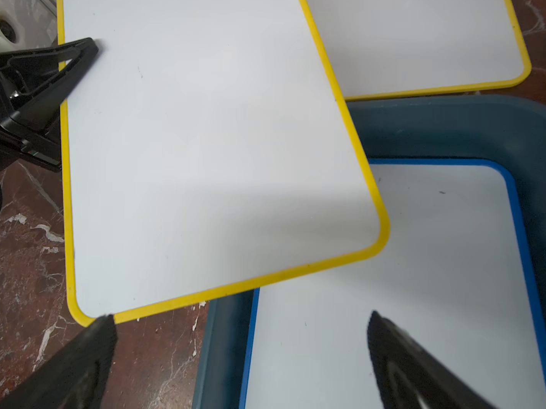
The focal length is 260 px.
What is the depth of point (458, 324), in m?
0.193
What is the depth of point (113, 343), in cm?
9.5
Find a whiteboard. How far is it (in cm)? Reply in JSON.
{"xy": [221, 193], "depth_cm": 16.6}
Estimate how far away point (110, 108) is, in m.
0.198
